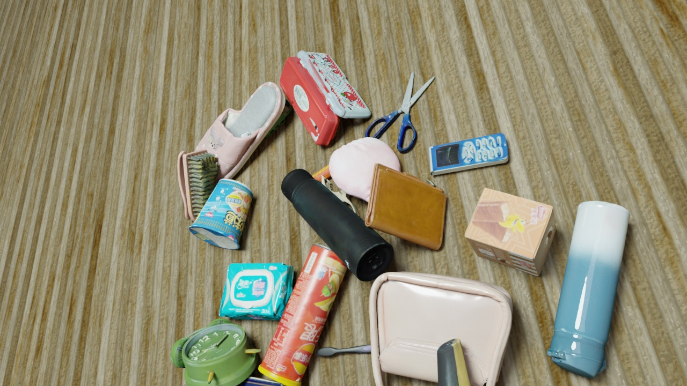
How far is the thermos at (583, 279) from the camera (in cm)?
63.5
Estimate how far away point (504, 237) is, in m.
0.65
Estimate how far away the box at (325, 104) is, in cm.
96.2
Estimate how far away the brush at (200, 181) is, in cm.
96.1
